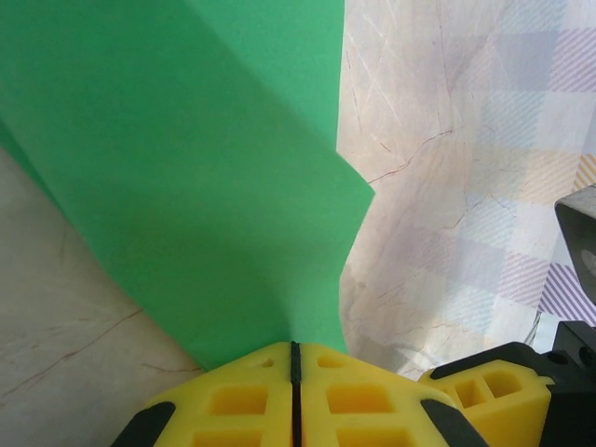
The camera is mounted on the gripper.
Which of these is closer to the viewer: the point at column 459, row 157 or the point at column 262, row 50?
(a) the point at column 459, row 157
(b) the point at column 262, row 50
(b) the point at column 262, row 50
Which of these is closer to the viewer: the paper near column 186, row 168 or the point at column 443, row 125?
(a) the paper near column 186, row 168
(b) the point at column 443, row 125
(a) the paper near column 186, row 168
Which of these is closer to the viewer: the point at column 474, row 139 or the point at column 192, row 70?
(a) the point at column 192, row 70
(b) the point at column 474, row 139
(a) the point at column 192, row 70
